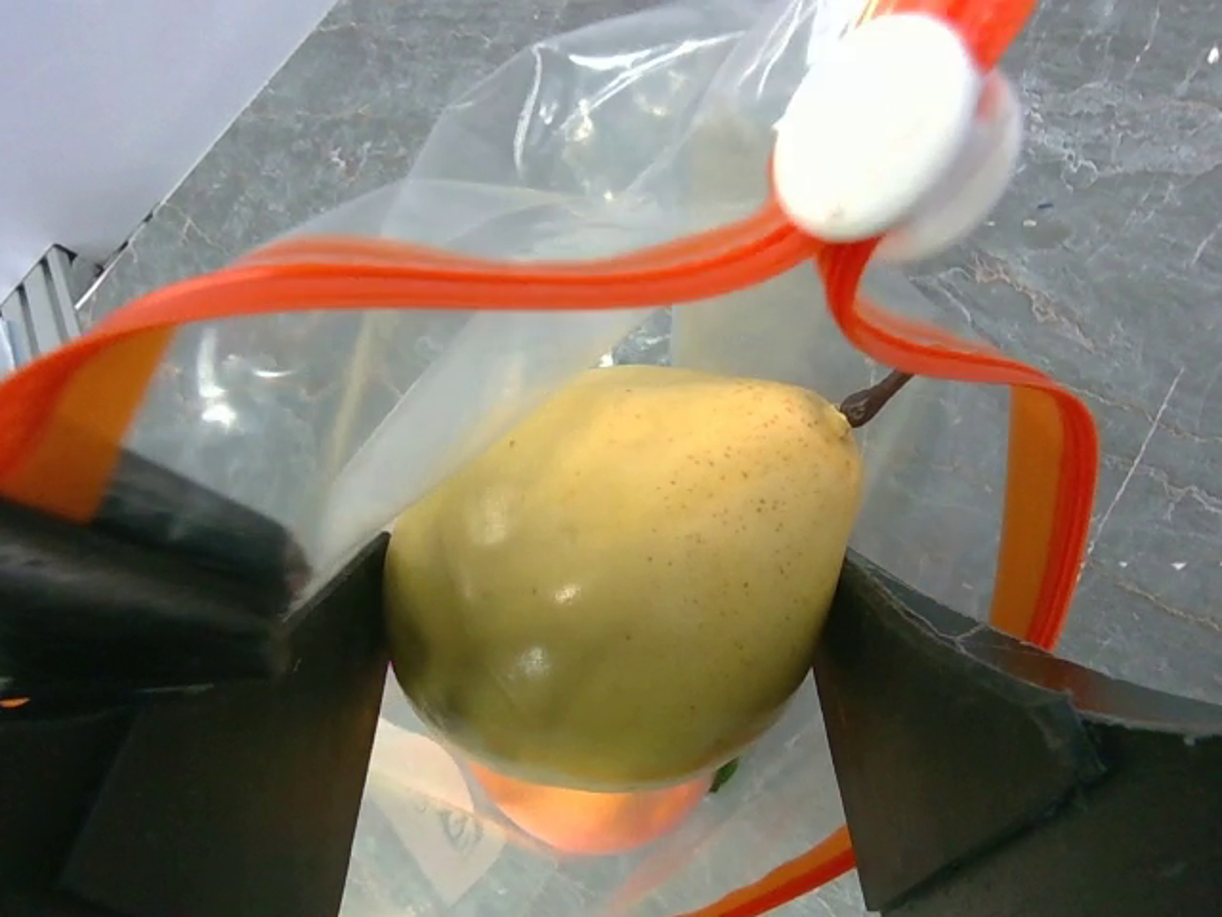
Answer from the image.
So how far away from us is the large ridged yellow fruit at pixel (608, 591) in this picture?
About 3.9 inches.
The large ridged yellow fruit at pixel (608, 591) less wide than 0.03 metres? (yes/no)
No.
